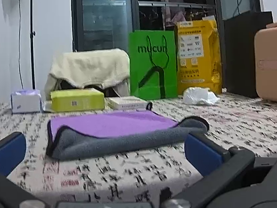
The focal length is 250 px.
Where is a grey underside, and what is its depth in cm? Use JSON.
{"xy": [121, 145], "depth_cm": 38.9}
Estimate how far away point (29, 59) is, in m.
2.083
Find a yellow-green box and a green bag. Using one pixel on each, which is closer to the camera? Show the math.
Yellow-green box: pixel (76, 101), depth ≈ 77.9 cm
Green bag: pixel (152, 63), depth ≈ 94.5 cm
Compare the depths: 77.9 < 94.5
Answer: yellow-green box
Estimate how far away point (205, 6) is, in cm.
339.8
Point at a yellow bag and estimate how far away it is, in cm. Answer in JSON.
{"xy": [198, 57], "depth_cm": 95.1}
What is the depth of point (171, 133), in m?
0.415
